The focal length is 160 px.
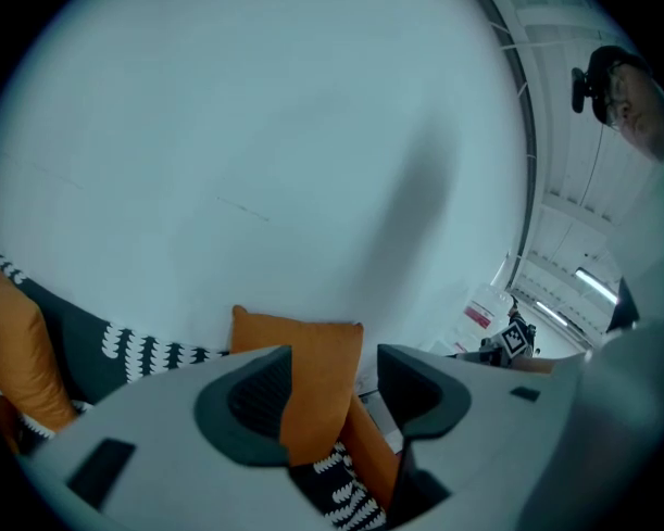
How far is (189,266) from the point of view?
0.252 meters

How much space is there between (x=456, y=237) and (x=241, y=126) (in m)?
0.803

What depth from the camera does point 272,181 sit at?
0.846ft

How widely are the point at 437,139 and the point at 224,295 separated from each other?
67.3cm

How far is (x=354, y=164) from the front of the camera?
0.301m

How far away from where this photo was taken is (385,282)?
0.511 metres

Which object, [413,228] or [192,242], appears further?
[413,228]

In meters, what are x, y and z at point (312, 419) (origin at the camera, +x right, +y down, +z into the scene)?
(-0.053, 0.414, 0.339)

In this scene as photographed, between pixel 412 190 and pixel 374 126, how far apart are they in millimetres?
194

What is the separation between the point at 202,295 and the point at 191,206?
179mm

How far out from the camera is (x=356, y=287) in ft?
1.510

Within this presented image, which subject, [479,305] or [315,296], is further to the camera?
[479,305]

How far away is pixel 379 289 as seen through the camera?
1.687 ft

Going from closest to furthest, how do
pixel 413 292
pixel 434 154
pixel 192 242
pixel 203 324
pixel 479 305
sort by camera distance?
1. pixel 192 242
2. pixel 203 324
3. pixel 434 154
4. pixel 413 292
5. pixel 479 305

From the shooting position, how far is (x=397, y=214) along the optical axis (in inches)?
16.00

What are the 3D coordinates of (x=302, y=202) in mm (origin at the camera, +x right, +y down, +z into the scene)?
(-55, -119, 297)

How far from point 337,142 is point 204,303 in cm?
42.1

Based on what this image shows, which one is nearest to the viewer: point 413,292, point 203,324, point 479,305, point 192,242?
point 192,242

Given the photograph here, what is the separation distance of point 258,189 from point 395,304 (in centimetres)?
58.1

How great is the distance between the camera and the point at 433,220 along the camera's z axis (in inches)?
19.05

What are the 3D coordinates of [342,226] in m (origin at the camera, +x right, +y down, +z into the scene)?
(0.024, -0.087, 0.355)

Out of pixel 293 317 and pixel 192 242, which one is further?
pixel 293 317

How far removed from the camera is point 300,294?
1.272 feet
